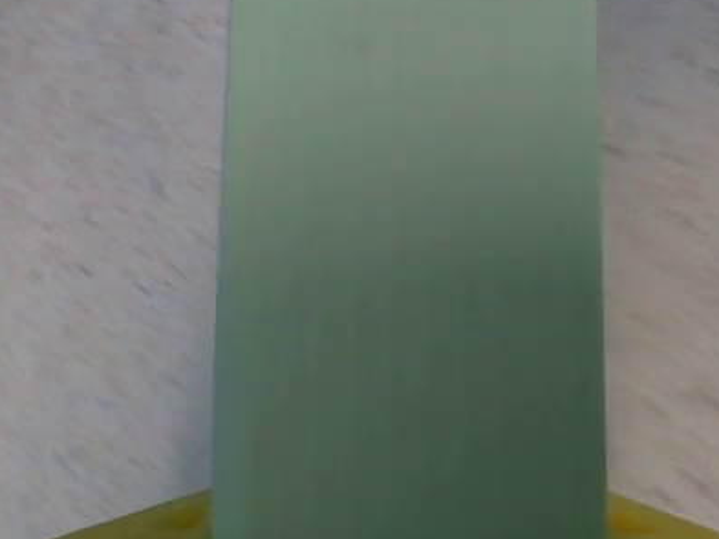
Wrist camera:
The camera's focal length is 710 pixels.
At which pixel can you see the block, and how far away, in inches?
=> [412, 249], 2.9 in
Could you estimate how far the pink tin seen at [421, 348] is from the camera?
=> The camera can't see the pink tin from here.
